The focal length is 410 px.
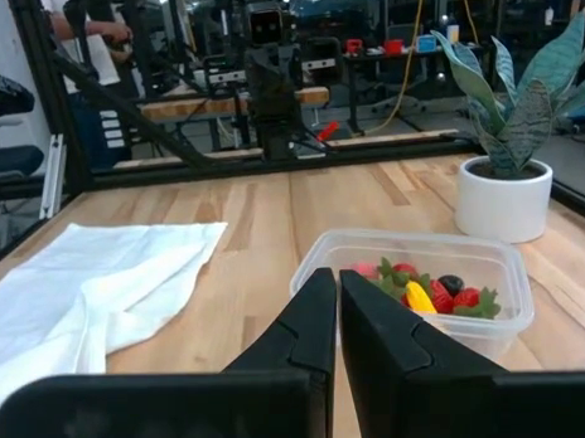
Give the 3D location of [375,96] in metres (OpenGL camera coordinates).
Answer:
(0.991, 1.471, -4.870)

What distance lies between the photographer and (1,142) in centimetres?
279.2

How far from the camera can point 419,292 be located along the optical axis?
0.323m

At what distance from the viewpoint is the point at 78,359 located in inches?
12.74

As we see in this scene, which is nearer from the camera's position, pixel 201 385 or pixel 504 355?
pixel 201 385

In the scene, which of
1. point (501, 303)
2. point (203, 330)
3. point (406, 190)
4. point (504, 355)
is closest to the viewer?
point (504, 355)

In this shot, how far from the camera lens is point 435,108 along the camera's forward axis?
202.33 inches

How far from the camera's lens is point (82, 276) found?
466 mm

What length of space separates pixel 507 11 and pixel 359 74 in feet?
5.409

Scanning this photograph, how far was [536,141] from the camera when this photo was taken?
43.1 cm

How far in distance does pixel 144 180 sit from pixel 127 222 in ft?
0.550

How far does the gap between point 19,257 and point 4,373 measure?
27.0 cm

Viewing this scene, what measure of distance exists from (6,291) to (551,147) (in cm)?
417.7

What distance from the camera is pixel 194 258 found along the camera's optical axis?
0.475 metres

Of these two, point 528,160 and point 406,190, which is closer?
point 528,160

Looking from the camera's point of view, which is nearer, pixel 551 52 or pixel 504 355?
pixel 504 355

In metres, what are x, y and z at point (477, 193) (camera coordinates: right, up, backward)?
(0.209, 0.029, -0.456)

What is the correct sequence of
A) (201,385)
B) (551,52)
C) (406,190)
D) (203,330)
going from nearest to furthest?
1. (201,385)
2. (203,330)
3. (551,52)
4. (406,190)

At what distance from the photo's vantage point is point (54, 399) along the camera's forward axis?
35mm

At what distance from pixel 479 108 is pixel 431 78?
15.744ft

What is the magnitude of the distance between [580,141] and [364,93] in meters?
2.280

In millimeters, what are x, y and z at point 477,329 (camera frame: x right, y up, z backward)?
(121, -72, -264)

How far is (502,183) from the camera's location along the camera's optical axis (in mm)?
436
